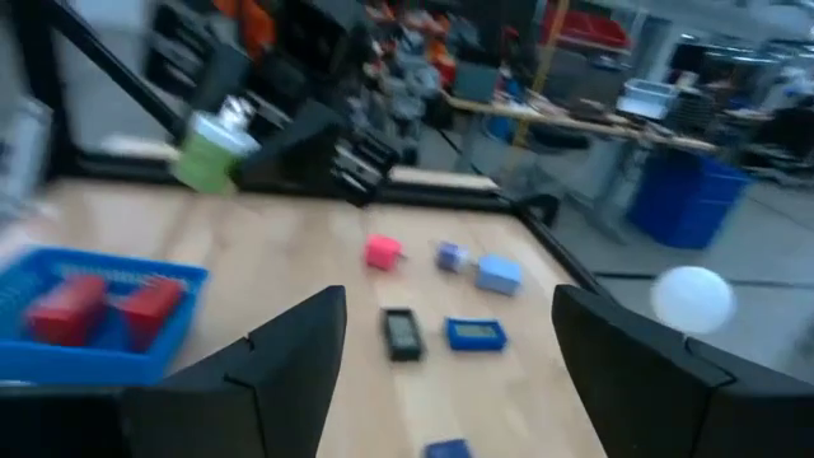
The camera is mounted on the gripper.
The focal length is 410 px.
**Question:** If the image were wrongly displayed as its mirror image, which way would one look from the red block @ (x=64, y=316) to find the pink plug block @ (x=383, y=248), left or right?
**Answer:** Left

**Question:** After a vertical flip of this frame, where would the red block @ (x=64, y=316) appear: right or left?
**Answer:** Left

